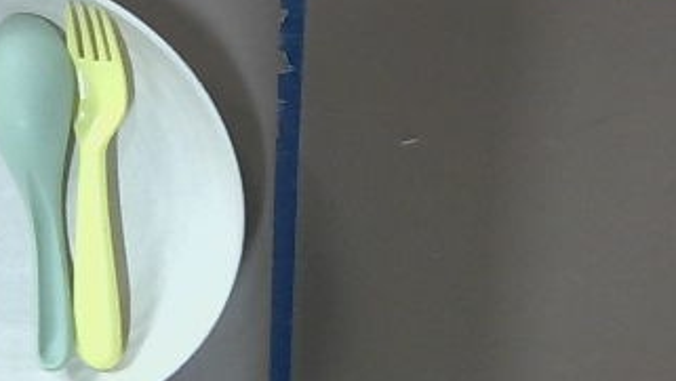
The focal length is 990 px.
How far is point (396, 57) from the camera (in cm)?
40.2
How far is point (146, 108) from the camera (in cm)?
40.8
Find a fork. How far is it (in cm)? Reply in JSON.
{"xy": [95, 47], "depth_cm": 39.1}
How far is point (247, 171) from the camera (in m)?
0.42
